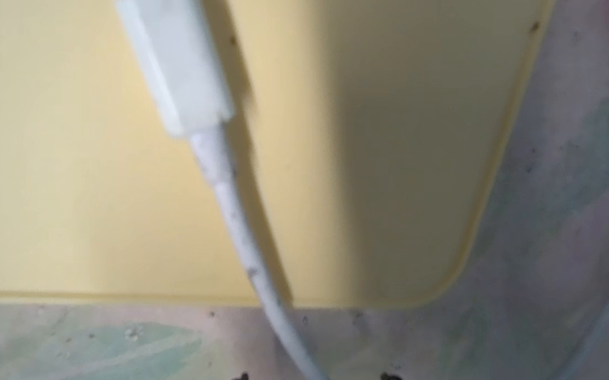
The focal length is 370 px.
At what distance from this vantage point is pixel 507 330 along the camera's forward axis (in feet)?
0.490

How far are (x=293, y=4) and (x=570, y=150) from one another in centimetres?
11.2

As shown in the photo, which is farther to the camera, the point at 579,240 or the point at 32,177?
the point at 579,240

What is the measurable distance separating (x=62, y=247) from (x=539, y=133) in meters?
0.134

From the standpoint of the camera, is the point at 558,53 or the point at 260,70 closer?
the point at 260,70

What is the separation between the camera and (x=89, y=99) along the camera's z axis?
63 millimetres

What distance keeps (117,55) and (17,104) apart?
0.018 meters

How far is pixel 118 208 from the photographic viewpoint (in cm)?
6.9

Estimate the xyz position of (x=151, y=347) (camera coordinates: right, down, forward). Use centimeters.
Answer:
(-4.7, 4.5, 11.4)

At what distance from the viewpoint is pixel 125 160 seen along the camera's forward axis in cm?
6.7

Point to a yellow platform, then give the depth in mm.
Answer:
(3, 98), 61 mm

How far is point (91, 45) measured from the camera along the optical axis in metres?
0.060

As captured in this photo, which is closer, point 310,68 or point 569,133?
point 310,68

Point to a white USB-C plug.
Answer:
[174, 59]

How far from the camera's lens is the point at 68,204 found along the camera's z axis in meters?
0.068

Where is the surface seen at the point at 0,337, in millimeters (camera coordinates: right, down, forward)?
(-83, 37, 101)

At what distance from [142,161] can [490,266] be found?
0.400 feet

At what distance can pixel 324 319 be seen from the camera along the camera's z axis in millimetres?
125

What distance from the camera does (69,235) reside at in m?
0.070
